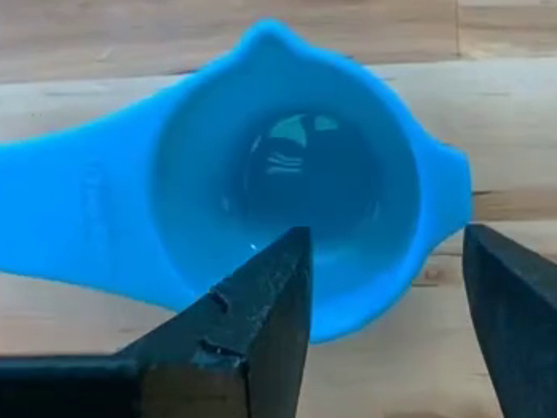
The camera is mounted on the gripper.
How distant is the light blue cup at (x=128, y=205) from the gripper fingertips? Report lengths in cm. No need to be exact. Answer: From the end effector fingertips to the light blue cup at (x=128, y=205) it is 6 cm.
